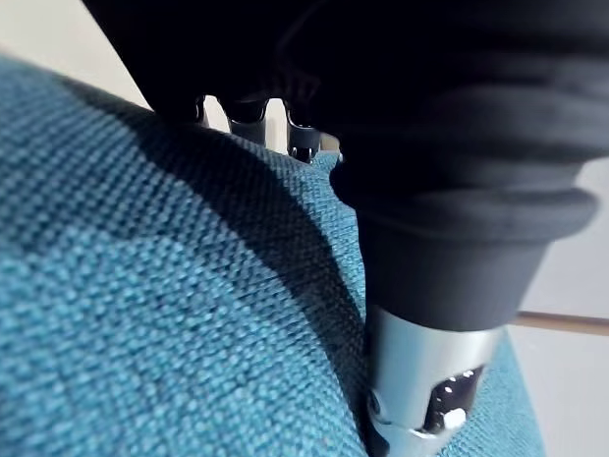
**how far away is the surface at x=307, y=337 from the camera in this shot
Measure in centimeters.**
About 8.0 centimeters.

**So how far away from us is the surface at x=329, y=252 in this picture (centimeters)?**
About 10.0 centimeters.

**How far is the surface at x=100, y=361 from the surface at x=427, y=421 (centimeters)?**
About 7.4 centimeters.

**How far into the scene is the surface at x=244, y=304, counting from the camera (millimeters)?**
About 76 millimeters.

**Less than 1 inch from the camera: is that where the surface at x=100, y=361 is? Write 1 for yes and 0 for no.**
0

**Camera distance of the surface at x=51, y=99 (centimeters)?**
About 7.3 centimeters.

